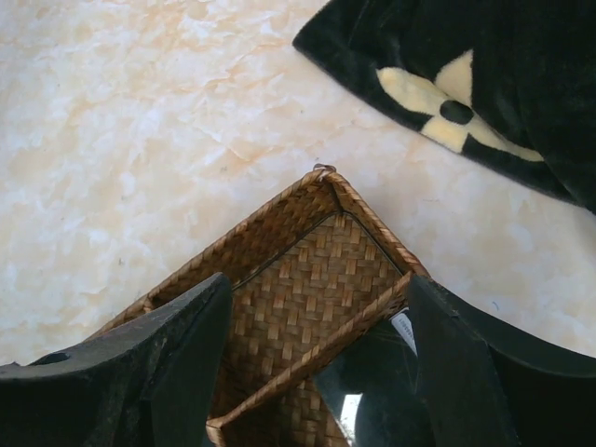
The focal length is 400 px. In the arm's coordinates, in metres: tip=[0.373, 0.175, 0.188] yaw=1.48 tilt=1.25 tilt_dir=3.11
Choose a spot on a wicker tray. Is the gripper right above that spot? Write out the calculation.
Wicker tray: at (318, 267)
Going straight down, the gripper lands at: (350, 320)
Error right in the image ≈ -0.033 m
Error up in the image ≈ 0.052 m
Image right, in the arm's axes = (cos(yaw), sin(yaw)) = (cos(1.48), sin(1.48)) = (0.091, 0.996)
Image up, in the arm's axes = (-sin(yaw), cos(yaw)) = (-0.996, 0.091)
Move = error right × image right + error up × image up = -0.033 × (0.091, 0.996) + 0.052 × (-0.996, 0.091) = (-0.055, -0.028) m
New position = tip + move = (0.373, 0.175) + (-0.055, -0.028) = (0.318, 0.147) m
Distance to move = √((-0.055)² + (-0.028)²) = 0.062 m
Lined up (within 0.02 m)? 0.062 ≥ 0.02, so no
